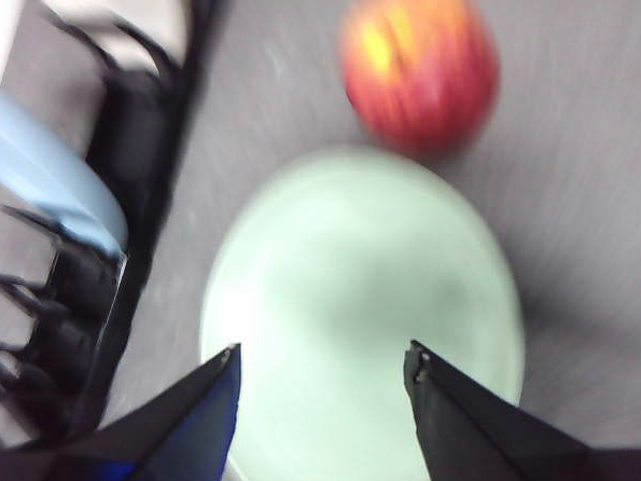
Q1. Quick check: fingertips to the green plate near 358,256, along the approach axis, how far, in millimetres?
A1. Around 159 millimetres.

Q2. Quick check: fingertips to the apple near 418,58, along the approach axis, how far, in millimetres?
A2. Around 113 millimetres.

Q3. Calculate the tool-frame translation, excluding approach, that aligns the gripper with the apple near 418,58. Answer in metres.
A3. Right: 0.040 metres; up: 0.079 metres.

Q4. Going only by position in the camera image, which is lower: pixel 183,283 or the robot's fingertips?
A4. The robot's fingertips.

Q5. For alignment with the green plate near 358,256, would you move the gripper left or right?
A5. Right.

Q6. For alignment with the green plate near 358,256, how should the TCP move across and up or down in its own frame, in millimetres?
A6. Right: 20 millimetres; down: 28 millimetres.

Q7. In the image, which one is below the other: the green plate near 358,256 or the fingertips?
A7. The fingertips.

